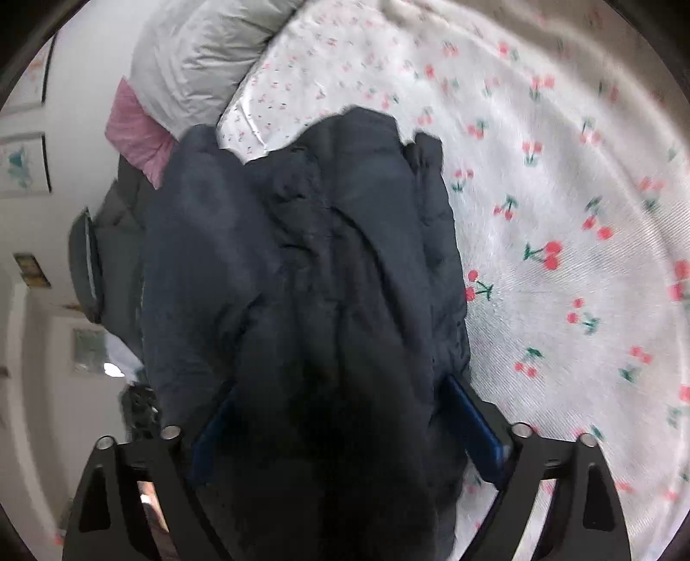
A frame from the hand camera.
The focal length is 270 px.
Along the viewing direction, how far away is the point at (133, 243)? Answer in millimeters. 1031 mm
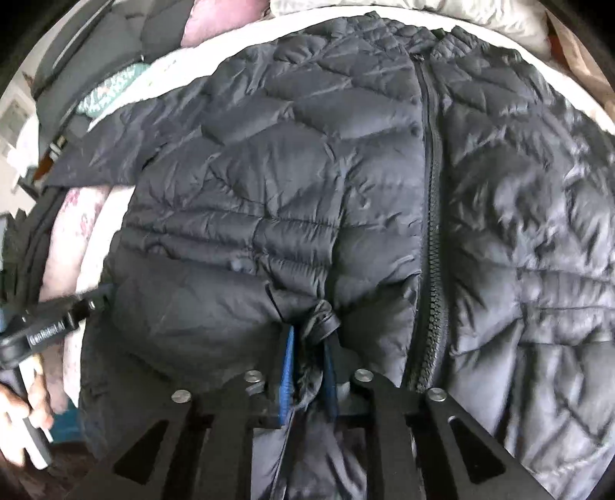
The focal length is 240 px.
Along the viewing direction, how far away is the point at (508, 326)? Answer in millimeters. 88 mm
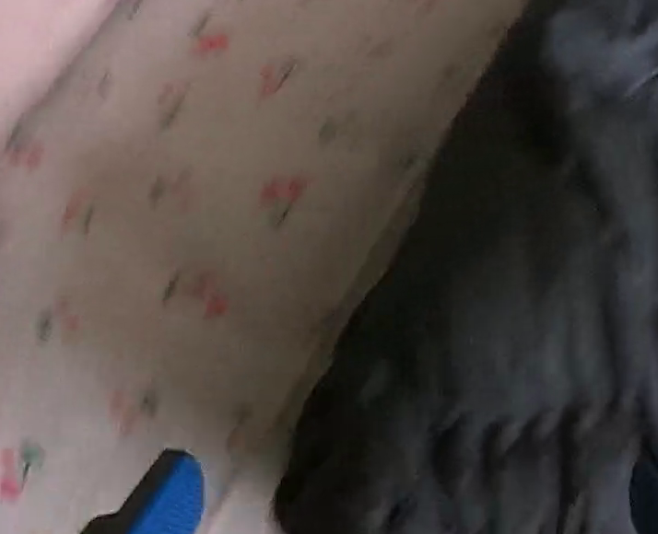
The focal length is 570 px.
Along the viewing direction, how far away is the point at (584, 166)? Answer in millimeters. 138 mm
